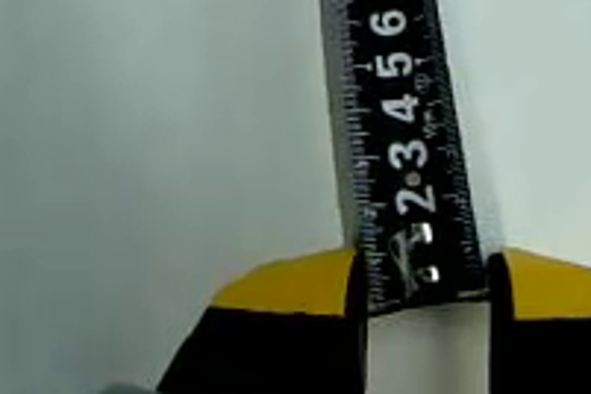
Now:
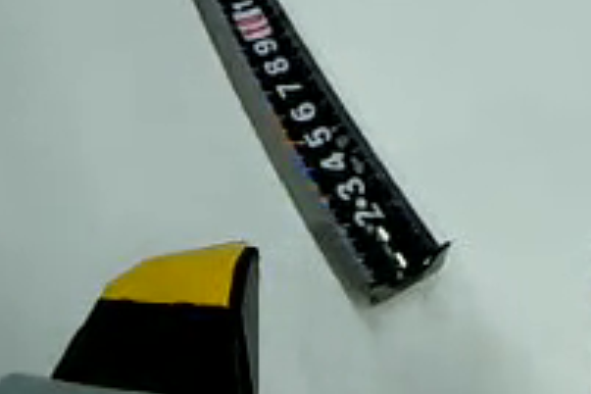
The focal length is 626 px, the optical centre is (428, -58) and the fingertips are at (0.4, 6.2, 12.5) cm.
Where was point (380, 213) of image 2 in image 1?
[432, 204]
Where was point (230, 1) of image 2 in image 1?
out of view
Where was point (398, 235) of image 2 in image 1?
[443, 243]
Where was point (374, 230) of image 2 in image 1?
[415, 225]
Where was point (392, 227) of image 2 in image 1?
[440, 229]
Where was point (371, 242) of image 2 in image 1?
[398, 242]
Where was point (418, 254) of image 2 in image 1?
[456, 279]
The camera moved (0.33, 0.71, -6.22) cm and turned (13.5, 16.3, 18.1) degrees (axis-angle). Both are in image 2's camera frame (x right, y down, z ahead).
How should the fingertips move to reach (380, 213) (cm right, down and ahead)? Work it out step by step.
In image 1: (432, 204)
Lens distortion: large, but it has little effect on this depth
Without the rotation = (432, 204) rotated by (-13.5, -16.3, -18.1) degrees = (362, 420)
Parallax in y = 420 − 213 = 207 px
Pixels from centre = 420 − (-58) = 478 px
Depth = (focal length × move down − pixels from centre × move ahead) / parallax = (626 × 0.71 − 478 × (-6.22)) / 207 = (444.46 − (-2973.16)) / 207 = 3417.62 / 207 = 16.5 cm
Right of the camera ≈ -1.3 cm
Down from the camera ≈ 7.7 cm
Offset = (right, down, depth) − fingertips = (-1.3, 7.7, 16.5) − (0.4, 6.2, 12.5) = (-1.7, 1.5, 4.0) cm
Between the fingers? no
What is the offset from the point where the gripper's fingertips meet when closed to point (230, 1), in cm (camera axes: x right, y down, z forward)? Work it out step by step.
In image 1: out of view, so can't triangulate
Depth ≈ 22.0 cm
Right of the camera ≈ -7.2 cm
Down from the camera ≈ 2.2 cm
Offset = (right, down, depth) − fingertips = (-7.2, 2.2, 22.0) − (0.4, 6.2, 12.5) = (-7.6, -4.0, 9.5) cm
Between the fingers? no
